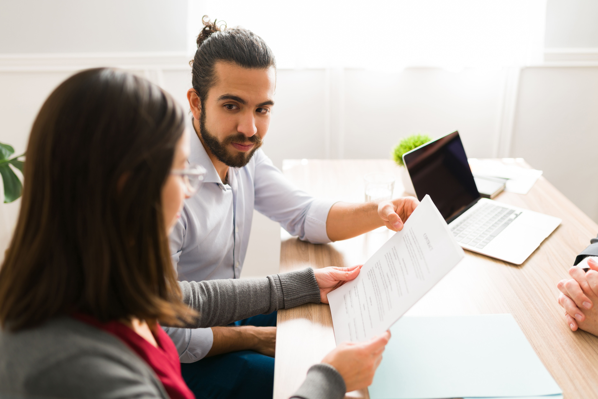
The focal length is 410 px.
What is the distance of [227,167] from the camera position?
116 cm

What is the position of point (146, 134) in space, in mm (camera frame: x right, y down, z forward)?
(-179, -76, 484)

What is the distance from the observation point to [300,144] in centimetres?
215

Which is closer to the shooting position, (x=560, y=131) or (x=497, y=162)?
(x=497, y=162)

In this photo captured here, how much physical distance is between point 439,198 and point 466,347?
50 centimetres

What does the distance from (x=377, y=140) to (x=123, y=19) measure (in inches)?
52.9

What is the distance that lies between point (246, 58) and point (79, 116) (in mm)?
651

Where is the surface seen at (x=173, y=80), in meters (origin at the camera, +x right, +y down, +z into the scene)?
(-0.61, -0.58, 1.99)

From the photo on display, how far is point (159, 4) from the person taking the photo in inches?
73.3

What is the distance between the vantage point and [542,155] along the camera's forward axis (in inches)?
84.4

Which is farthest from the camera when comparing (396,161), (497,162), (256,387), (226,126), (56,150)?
(497,162)

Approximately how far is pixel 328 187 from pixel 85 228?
3.41 feet

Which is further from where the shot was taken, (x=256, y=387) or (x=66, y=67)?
(x=66, y=67)

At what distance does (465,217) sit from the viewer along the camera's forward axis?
1.17 meters

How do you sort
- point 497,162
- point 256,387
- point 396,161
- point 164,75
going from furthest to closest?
point 164,75 > point 497,162 > point 396,161 > point 256,387

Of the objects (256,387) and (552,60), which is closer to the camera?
(256,387)

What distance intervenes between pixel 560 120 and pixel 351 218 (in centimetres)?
161

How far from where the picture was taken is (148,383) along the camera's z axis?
0.49 meters

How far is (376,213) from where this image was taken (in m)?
1.06

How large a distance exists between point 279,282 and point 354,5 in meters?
1.44

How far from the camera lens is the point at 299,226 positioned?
3.75 ft

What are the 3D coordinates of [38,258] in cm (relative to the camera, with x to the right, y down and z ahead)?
(-30, 7, 47)

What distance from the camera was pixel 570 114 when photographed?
2057 mm
